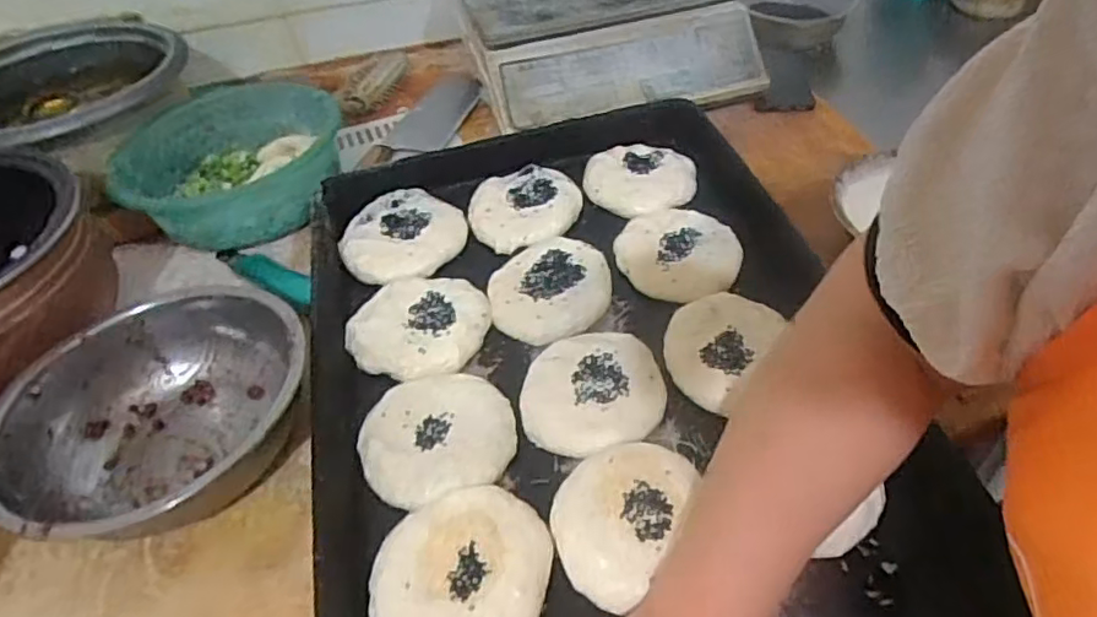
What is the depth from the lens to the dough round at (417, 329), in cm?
56.6
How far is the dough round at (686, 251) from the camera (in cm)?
61.7
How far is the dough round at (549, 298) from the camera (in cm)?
59.9
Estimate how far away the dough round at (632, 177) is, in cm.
68.5
